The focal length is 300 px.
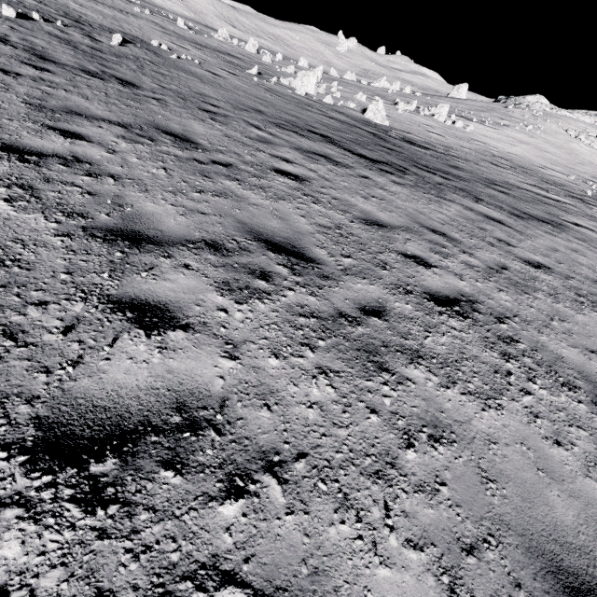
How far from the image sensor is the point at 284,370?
7.93 ft

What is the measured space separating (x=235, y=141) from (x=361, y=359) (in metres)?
6.32

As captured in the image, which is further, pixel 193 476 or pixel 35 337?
pixel 35 337

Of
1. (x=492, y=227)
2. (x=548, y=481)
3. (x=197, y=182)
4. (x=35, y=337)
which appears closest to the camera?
(x=35, y=337)

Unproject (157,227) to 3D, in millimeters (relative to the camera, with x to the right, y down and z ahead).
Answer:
(-1614, -815, 3408)

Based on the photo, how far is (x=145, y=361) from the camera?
2115mm

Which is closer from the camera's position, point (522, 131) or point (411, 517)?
point (411, 517)

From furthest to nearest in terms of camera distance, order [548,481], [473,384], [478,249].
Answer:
[478,249], [473,384], [548,481]

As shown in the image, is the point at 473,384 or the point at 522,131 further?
the point at 522,131

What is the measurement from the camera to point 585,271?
760 cm

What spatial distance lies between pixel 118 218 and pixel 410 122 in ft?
93.8

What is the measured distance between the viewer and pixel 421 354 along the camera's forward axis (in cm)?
310

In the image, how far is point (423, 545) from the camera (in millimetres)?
1760

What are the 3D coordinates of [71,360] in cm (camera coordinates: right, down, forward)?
(-149, 41, 196)

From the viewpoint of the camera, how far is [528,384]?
326 cm

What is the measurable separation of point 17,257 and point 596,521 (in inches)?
196

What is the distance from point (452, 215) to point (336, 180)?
336 centimetres

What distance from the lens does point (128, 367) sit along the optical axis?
2.04 meters

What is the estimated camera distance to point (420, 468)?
2.12 metres

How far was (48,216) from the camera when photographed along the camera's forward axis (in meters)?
2.98

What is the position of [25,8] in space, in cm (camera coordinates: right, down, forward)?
(-1112, -1180, 1216)

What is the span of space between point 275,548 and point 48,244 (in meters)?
3.01

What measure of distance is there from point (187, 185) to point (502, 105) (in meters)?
63.8
